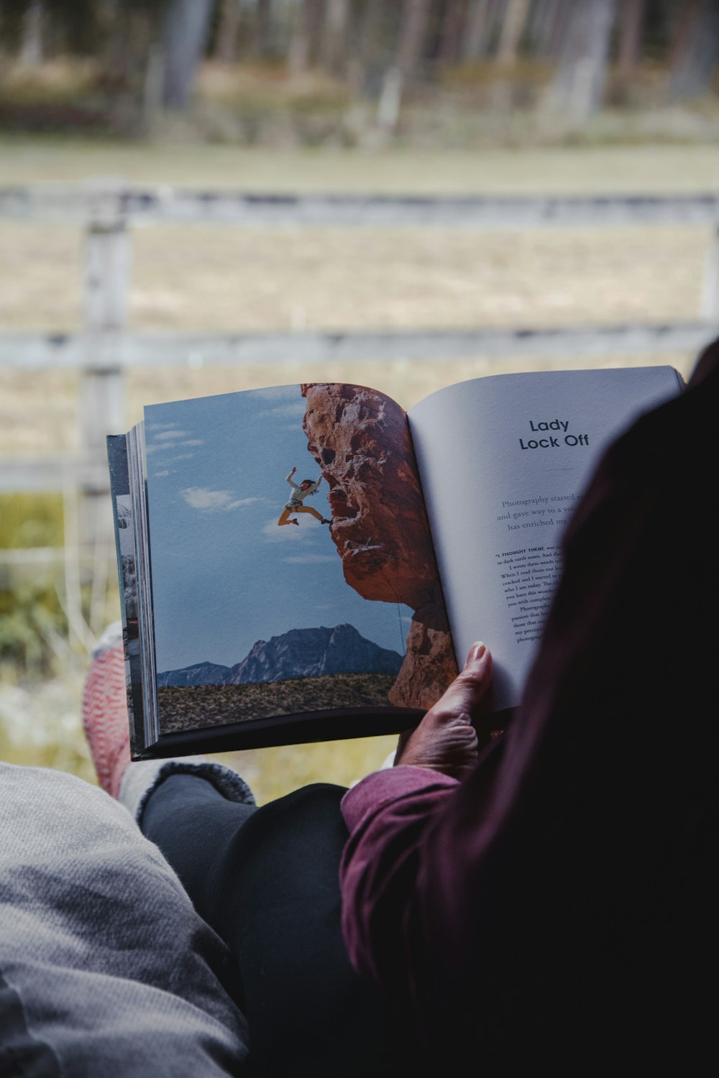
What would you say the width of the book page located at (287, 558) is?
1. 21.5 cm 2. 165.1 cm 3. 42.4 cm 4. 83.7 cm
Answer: 1
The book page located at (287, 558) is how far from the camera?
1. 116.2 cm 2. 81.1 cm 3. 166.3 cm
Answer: 1
